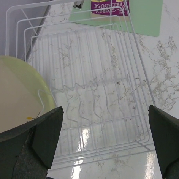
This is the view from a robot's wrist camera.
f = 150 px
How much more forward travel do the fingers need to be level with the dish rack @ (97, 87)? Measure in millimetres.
207 millimetres
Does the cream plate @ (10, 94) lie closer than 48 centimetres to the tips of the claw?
yes
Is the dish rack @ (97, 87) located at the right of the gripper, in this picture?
no
